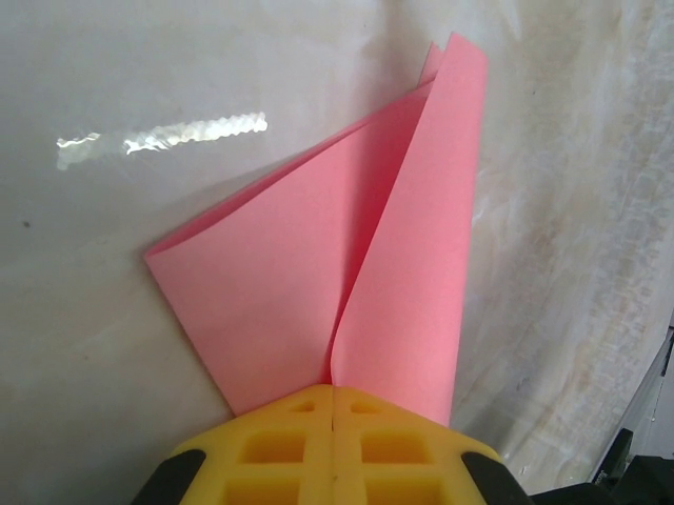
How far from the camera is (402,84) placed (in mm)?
88

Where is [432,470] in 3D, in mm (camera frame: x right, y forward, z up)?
(15, 59, -31)

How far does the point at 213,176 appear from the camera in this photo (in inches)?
2.52

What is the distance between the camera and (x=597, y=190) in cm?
19.6

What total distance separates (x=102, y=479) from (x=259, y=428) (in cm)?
2.5

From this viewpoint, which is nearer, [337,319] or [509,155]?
[337,319]

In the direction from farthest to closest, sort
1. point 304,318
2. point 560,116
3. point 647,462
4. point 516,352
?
point 516,352
point 560,116
point 647,462
point 304,318

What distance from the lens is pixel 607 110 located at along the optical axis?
179 mm

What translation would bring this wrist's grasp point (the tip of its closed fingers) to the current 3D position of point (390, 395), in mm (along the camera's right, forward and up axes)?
(13, 3, 2)

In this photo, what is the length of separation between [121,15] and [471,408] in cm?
15.6

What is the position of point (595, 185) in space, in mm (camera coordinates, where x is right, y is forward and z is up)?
(124, 191, 33)

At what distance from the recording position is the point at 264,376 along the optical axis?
0.077 m

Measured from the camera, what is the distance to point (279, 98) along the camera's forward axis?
69mm

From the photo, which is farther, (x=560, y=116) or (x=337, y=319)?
(x=560, y=116)

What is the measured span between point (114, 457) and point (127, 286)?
1.09 inches

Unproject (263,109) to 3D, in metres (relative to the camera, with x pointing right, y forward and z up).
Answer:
(-0.011, 0.067, 0.024)

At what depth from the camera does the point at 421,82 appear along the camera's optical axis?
0.301ft

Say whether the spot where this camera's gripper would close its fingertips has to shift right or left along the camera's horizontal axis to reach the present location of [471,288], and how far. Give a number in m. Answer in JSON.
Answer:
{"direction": "right", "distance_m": 0.044}

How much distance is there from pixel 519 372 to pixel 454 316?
98mm

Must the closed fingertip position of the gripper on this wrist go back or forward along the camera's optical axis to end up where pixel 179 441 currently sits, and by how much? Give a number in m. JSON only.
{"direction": "back", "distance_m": 0.023}

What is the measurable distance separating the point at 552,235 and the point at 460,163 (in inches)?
3.71

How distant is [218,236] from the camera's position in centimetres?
6.6

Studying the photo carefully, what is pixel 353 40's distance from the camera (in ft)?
0.249

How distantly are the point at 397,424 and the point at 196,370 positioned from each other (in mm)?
36

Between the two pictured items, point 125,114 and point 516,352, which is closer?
point 125,114

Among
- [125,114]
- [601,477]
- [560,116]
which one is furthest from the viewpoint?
[601,477]

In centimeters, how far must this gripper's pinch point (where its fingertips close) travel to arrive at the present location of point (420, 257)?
3.9
